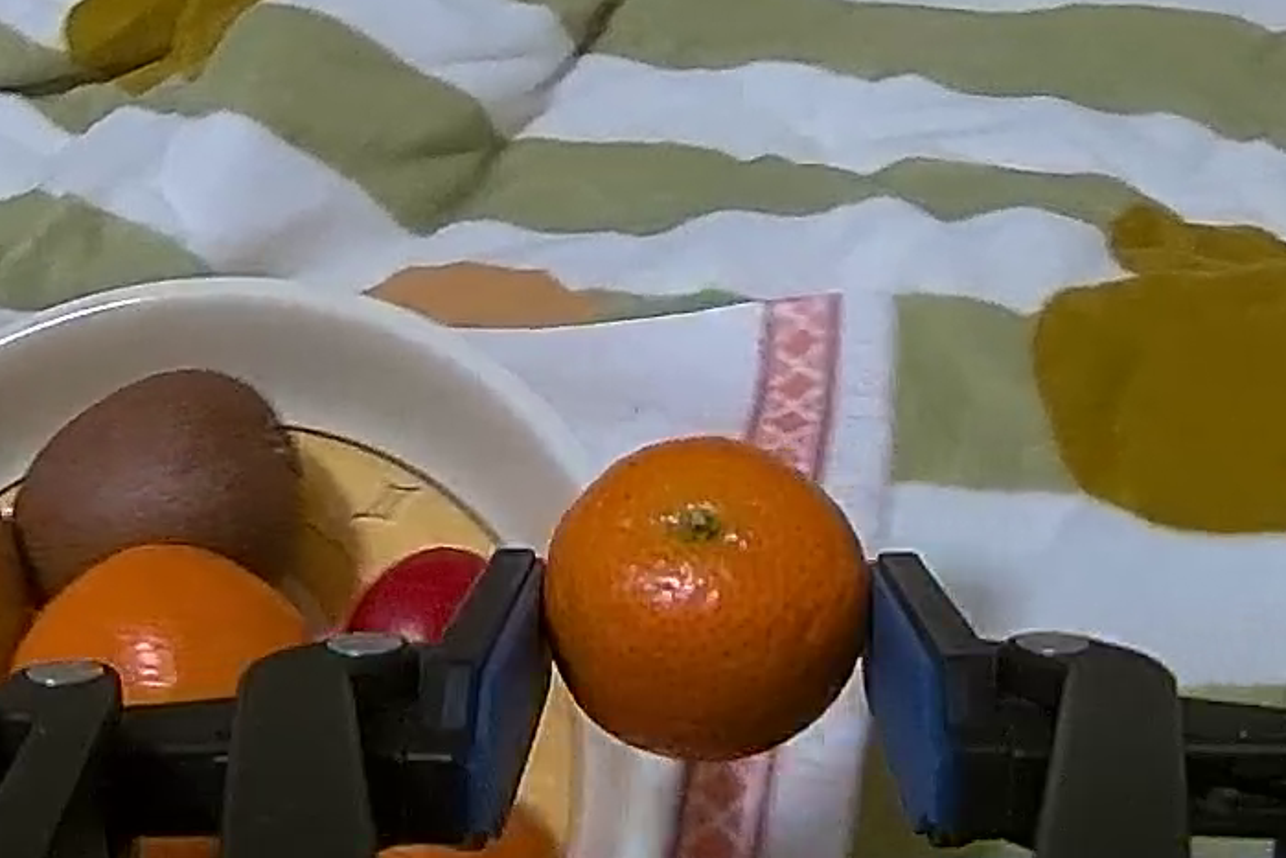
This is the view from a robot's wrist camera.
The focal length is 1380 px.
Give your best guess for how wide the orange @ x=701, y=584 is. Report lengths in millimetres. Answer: 32 mm
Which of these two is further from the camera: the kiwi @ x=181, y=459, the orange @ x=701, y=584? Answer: The kiwi
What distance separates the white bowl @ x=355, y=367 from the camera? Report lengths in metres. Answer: 0.278 m
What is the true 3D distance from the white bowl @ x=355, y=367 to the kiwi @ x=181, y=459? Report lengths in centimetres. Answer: 4.9 cm
